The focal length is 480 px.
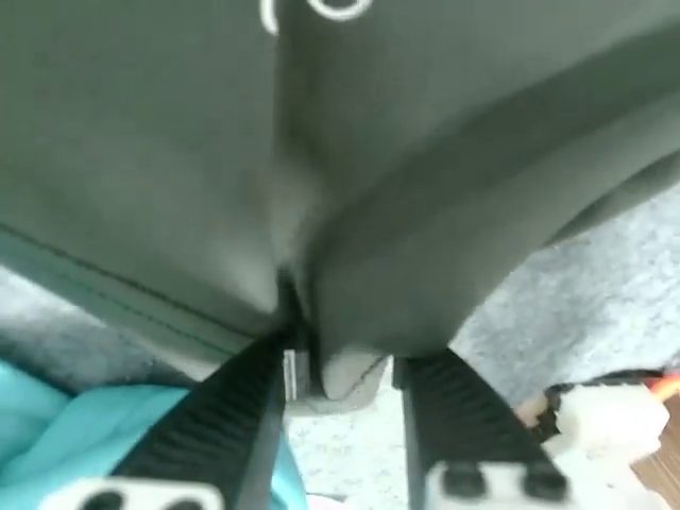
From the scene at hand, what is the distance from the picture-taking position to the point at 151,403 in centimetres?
13.4

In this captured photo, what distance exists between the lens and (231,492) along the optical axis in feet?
0.257

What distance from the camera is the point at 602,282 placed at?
0.583 ft

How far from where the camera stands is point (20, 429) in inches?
5.03

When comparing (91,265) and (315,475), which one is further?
(315,475)

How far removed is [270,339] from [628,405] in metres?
0.186

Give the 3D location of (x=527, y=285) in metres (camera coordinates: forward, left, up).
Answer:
(0.167, -0.065, -0.010)

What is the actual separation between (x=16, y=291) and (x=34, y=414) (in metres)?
0.038

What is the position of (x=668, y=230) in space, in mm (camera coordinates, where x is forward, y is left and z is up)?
(169, -116, 9)

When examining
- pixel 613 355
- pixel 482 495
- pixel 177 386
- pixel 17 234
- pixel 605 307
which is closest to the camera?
pixel 482 495

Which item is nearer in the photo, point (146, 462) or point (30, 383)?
point (146, 462)

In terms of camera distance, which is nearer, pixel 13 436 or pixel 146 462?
pixel 146 462

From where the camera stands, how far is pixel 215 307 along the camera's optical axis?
12.4 cm

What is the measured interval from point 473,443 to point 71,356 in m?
0.106

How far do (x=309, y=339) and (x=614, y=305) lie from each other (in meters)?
0.131

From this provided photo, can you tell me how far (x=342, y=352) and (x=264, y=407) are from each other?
0.102 feet

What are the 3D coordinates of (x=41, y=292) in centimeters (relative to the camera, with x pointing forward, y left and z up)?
(11.6, 7.1, -0.9)

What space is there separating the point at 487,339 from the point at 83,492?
144 millimetres

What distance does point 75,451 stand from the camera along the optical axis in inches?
4.86

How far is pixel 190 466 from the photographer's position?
81 millimetres

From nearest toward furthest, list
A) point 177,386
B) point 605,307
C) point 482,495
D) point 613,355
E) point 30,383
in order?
1. point 482,495
2. point 30,383
3. point 177,386
4. point 605,307
5. point 613,355

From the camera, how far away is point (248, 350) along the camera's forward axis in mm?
118

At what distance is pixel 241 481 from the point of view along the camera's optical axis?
0.265 feet
